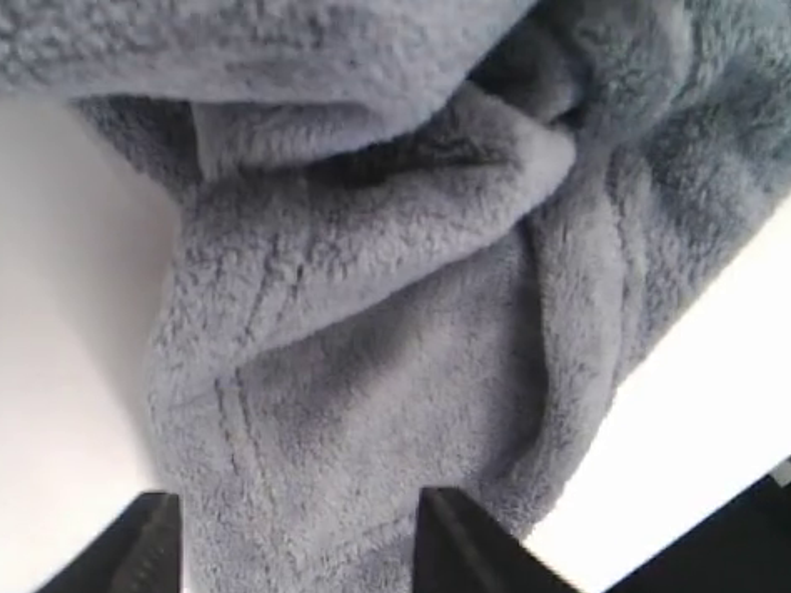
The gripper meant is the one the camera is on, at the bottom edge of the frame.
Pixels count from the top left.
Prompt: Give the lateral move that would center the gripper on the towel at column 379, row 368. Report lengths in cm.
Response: 1.9 centimetres to the right

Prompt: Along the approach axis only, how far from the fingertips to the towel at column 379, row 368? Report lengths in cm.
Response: 8.4 centimetres

